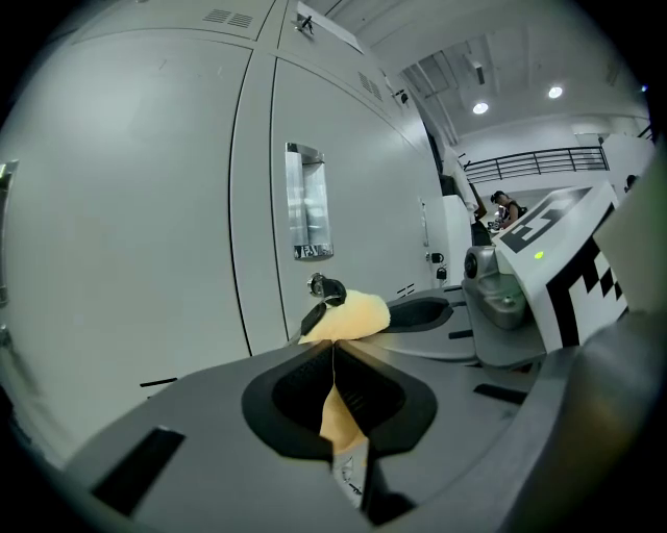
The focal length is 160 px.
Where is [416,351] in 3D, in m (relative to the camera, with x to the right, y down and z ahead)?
(0.041, 0.043, 0.066)

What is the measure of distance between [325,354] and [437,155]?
6.25 m

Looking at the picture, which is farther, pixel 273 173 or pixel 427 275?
pixel 427 275

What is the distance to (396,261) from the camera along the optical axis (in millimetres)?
228

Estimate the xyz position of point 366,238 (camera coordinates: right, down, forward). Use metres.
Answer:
(0.039, -0.029, 0.181)

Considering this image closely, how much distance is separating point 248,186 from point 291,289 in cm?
8.4

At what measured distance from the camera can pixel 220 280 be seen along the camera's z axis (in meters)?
0.09

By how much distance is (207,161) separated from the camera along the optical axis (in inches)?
3.12

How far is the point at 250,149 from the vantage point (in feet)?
0.32

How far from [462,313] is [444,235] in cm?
47.6

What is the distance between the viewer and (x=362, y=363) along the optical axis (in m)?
0.07

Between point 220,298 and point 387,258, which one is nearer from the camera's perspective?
point 220,298

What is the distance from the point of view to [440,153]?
4.02 m

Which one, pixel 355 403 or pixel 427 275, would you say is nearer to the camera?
pixel 355 403

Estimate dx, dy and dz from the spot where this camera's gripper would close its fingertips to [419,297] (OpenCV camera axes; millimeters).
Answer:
(64, -26, 11)

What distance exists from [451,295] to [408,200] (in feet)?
0.72

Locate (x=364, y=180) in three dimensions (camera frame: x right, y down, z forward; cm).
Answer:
(3.9, -10.4, 18.1)

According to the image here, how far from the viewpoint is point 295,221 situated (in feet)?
0.41

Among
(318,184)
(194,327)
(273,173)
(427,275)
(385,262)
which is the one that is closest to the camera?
(194,327)

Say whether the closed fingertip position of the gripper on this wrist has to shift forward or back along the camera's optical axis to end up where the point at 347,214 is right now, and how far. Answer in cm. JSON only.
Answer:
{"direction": "forward", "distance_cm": 5.2}

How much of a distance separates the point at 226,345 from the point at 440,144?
6688mm

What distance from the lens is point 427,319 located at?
0.11 meters

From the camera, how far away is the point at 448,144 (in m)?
4.15

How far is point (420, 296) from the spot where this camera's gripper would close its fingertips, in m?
0.07

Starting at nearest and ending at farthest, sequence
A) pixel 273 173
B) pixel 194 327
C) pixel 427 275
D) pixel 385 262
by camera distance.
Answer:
pixel 194 327
pixel 273 173
pixel 385 262
pixel 427 275

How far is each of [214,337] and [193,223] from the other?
2.96 inches

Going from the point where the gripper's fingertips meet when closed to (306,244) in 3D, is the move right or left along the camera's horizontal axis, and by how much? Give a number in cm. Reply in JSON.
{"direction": "left", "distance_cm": 3.0}
